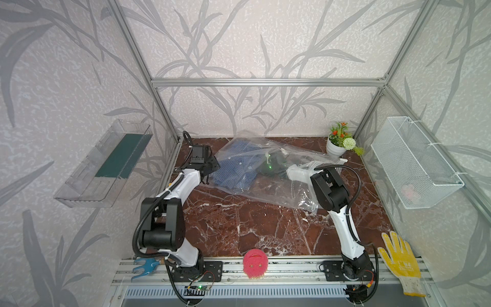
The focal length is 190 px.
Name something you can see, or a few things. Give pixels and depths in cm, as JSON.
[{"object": "potted flower plant", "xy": [339, 141], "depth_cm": 103.1}]
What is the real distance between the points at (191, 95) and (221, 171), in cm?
44.7
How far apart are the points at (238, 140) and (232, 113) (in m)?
0.169
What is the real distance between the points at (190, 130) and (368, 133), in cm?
112.2
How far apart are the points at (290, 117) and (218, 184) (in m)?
0.588
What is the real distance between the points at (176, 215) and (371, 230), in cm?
84.7
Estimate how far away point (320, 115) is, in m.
1.154
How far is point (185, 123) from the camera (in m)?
1.185
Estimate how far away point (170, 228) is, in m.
0.456
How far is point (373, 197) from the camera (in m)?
0.963
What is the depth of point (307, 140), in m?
1.219
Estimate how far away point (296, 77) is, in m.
0.971
